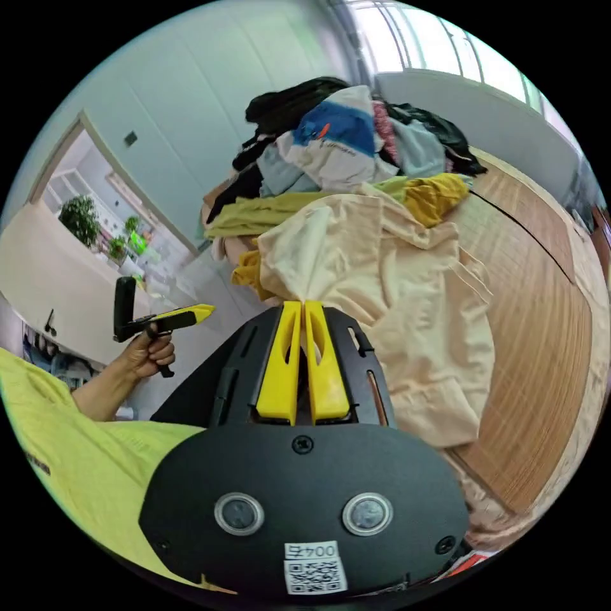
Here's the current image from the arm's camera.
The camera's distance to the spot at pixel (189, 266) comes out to 174.3 centimeters.
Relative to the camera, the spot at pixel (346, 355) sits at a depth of 8.0 centimeters.
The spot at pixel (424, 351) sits 26.5 centimeters from the camera.
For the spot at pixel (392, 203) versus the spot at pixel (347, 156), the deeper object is the spot at pixel (347, 156).
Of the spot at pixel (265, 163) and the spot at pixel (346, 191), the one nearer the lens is the spot at pixel (346, 191).
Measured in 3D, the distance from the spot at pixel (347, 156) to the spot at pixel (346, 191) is 10.7 centimeters.
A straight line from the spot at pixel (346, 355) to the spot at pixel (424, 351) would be 27.2 centimeters long.
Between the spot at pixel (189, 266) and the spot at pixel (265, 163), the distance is 164.8 centimeters.
